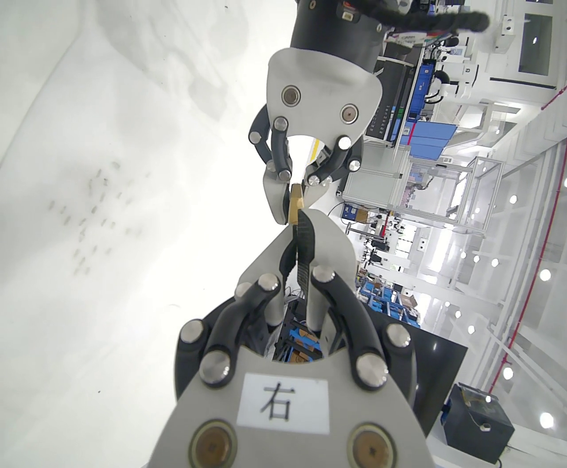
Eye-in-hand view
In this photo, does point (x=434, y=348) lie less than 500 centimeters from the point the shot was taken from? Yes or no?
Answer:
Yes
